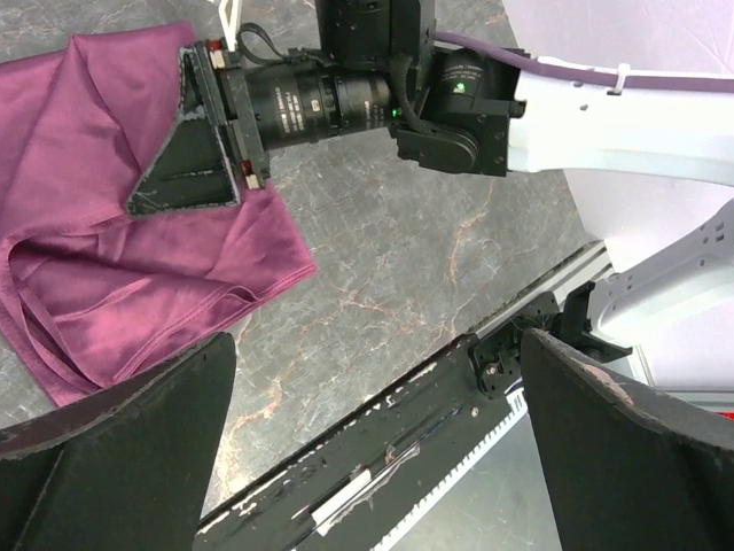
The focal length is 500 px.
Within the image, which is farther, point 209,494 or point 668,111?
point 209,494

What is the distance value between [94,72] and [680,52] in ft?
2.328

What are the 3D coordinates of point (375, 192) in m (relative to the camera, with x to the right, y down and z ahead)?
(0.010, -0.091, 0.544)

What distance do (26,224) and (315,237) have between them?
0.233 meters

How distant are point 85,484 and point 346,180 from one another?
46.8 cm

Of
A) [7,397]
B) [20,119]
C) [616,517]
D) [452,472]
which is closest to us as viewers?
[616,517]

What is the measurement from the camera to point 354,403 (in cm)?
48.1

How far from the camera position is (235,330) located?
42.3 centimetres

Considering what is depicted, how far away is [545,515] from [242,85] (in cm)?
60.9

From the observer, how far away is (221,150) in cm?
31.6

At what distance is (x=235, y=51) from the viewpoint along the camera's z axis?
11.84 inches

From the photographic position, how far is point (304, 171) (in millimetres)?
492

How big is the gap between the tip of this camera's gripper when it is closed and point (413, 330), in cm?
39.9

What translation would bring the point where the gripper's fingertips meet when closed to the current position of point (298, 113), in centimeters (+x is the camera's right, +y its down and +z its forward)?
(-4.6, -12.3, 17.1)

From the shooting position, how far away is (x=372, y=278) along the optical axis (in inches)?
20.49

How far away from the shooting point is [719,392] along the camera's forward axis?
0.772m

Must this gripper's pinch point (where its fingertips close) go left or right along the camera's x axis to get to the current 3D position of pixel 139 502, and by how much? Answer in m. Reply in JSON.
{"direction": "left", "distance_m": 0.044}

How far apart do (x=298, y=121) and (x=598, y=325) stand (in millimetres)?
358

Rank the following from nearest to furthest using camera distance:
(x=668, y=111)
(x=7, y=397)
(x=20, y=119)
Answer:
1. (x=668, y=111)
2. (x=7, y=397)
3. (x=20, y=119)

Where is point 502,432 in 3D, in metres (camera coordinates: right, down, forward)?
(0.166, 0.192, 0.600)

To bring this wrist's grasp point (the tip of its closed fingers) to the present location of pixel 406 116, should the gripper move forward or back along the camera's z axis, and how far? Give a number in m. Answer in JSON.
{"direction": "forward", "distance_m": 0.166}

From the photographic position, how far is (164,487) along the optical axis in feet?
0.326

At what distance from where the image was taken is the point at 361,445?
18.80 inches

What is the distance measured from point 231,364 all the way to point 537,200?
676 mm

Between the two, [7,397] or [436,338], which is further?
[436,338]

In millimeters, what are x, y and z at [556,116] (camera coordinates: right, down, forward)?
(116, -97, 298)

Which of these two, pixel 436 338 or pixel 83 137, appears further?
pixel 436 338
